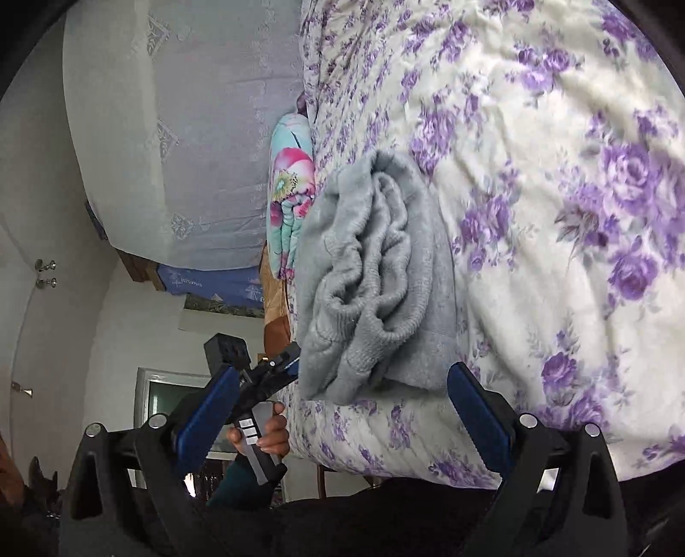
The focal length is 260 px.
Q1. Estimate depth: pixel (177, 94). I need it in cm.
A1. 58.9 centimeters

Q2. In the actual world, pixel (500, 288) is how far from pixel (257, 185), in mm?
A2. 1111 millimeters

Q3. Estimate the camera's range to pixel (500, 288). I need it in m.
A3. 0.116 meters

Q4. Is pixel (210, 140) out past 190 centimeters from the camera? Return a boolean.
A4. false

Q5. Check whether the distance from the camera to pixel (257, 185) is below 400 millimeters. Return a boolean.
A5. false

